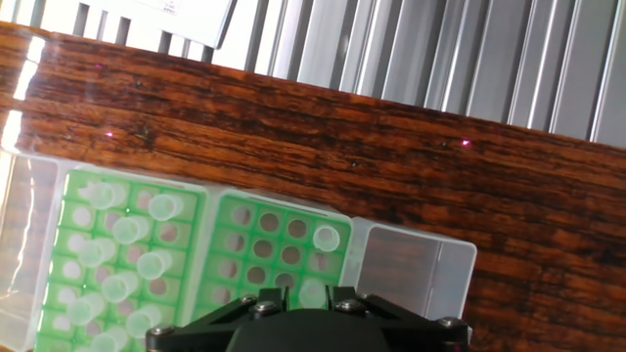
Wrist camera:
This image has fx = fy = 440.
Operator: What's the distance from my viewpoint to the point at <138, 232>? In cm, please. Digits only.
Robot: 25.4
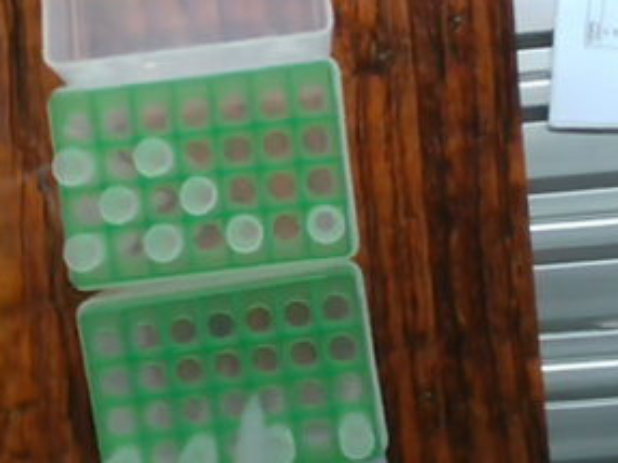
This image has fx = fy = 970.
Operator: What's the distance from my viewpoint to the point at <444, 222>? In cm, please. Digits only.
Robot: 53.8
